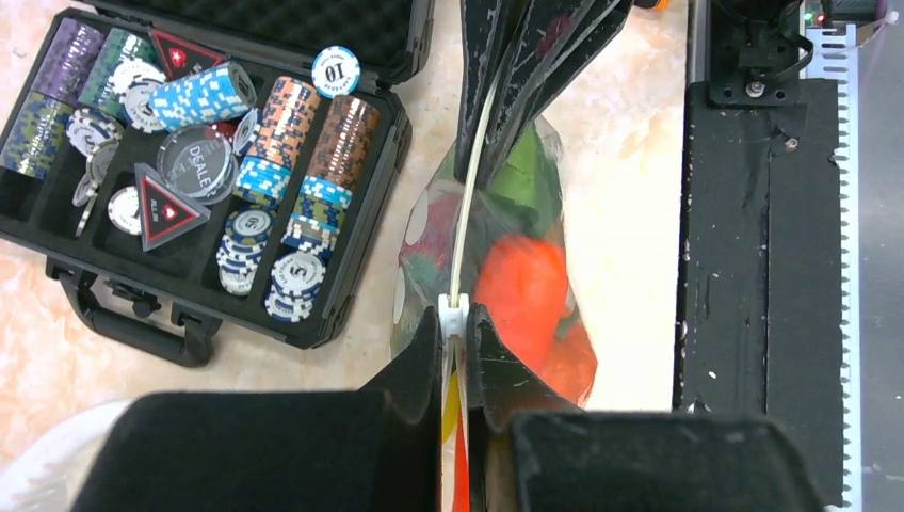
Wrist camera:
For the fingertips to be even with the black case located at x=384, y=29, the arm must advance 289 mm.
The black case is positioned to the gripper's left.
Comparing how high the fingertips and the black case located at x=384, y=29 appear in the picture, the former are lower.
